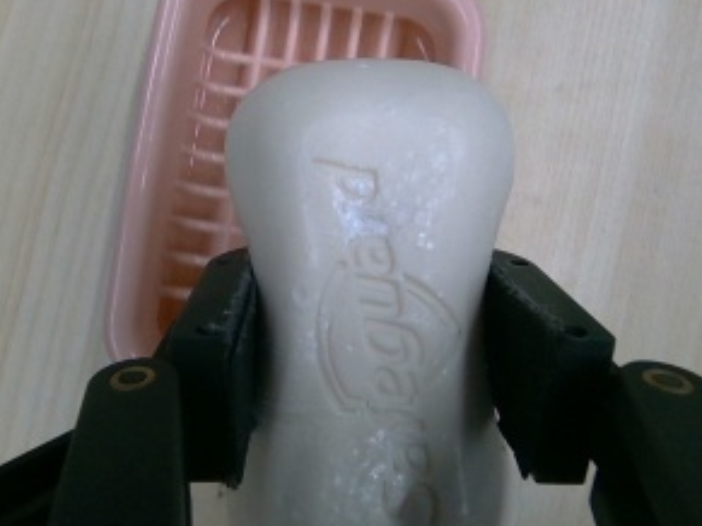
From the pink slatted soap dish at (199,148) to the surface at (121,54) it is 4.7 centimetres.
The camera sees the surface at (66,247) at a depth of 15.7 centimetres.
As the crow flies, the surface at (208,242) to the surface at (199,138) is 2.9 centimetres.
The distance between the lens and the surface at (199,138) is 14.3 centimetres.
